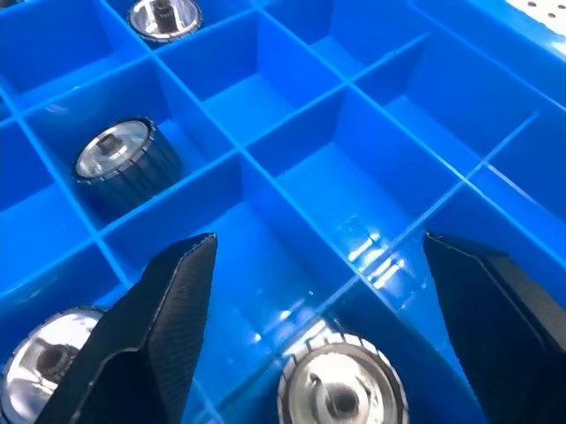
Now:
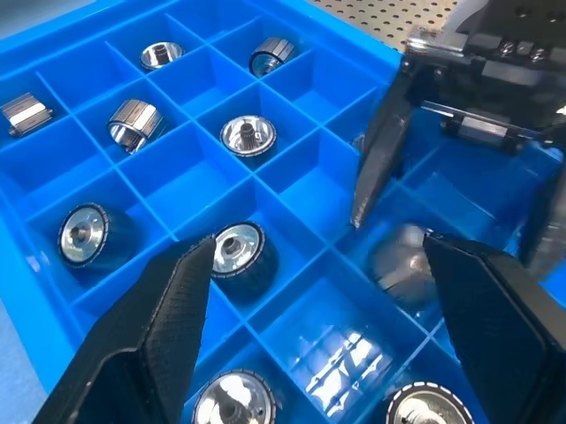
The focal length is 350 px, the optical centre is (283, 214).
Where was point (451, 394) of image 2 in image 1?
[379, 356]
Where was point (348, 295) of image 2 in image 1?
[268, 225]
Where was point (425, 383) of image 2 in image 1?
[346, 340]
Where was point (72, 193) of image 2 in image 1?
out of view
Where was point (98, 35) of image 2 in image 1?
out of view
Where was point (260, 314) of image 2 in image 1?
[129, 232]
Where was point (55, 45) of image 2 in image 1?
out of view
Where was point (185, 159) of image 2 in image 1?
[83, 45]
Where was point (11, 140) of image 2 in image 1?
out of view
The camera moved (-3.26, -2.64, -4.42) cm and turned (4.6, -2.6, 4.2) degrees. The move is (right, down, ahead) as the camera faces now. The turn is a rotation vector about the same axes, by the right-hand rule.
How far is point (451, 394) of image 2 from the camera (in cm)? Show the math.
Match in image 1: (379, 356)
Lens distortion: small
Corrected for the turn = (379, 356) rotated by (-4.6, 2.6, -4.2) degrees = (412, 384)
Disparity in x = 412 − 451 = -39 px
Pixels from centre = 412 − 283 = 129 px
Depth = (focal length × move right − pixels from centre × move ahead) / disparity = (350 × (-3.26) − 129 × (-4.42)) / (-39) = (-1141 − (-570.18)) / (-39) = -570.82 / (-39) = 14.6 cm
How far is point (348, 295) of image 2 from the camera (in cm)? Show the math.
Match in image 1: (268, 225)
Lens distortion: small
Corrected for the turn = (268, 225) rotated by (-4.6, 2.6, -4.2) degrees = (286, 254)
Disparity in x = 286 − 348 = -62 px
Pixels from centre = 286 − 283 = 3 px
Depth = (focal length × move right − pixels from centre × move ahead) / disparity = (350 × (-3.26) − 3 × (-4.42)) / (-62) = (-1141 − (-13.26)) / (-62) = -1127.74 / (-62) = 18.2 cm
